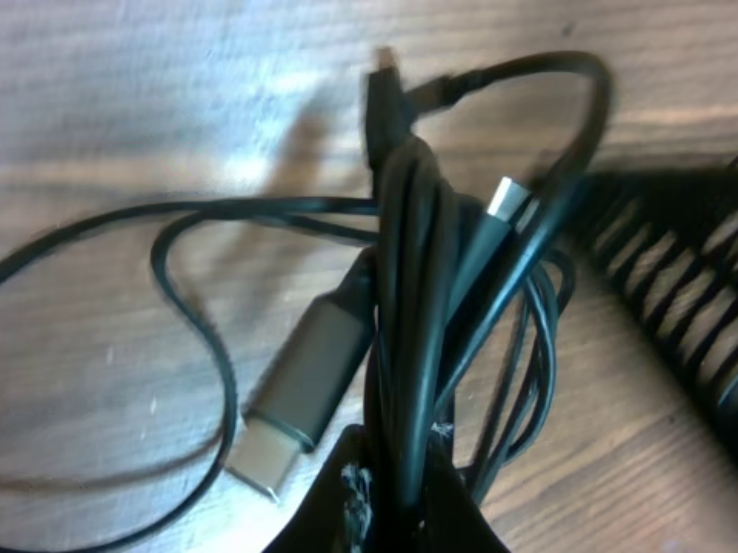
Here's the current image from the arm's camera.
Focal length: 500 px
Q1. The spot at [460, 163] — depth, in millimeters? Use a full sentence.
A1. The z-distance from the camera to the spot at [460, 163] is 200 mm.

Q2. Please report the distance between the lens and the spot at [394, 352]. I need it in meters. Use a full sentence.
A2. The depth of the spot at [394, 352] is 0.084 m.

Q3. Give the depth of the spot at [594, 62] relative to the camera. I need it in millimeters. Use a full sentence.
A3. The spot at [594, 62] has a depth from the camera of 213 mm.

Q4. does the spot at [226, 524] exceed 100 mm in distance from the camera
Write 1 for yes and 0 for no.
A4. 1

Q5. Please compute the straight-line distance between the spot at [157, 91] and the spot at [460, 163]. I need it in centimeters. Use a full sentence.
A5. A string stretched from the spot at [157, 91] to the spot at [460, 163] would measure 11.1 cm.

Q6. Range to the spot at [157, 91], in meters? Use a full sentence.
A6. In this image, the depth of the spot at [157, 91] is roughly 0.160 m.

